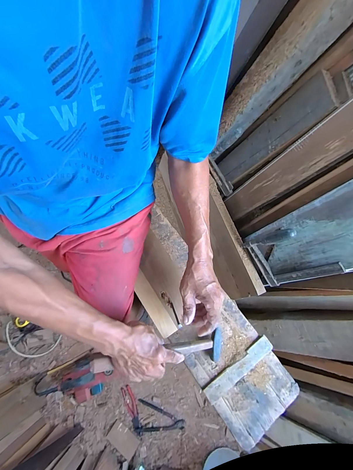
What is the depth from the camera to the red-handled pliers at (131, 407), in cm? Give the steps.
Edge pixels: (124, 385), (141, 435)
Real size parallel to the image plane ≈ 23.7 cm
Size in pixels = √((141 - 124)² + (435 - 385)²) = 53 px
Focal length ≈ 210 px
Depth = focal length × real size / size in pixels = 210 × 23.7 / 53 = 93.9 cm
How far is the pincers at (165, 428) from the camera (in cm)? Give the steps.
Edge pixels: (133, 426), (184, 426)
Real size parallel to the image plane ≈ 22.3 cm
Size in pixels = 184 - 133 = 51 px
Depth = focal length × real size / size in pixels = 210 × 22.3 / 51 = 91.8 cm
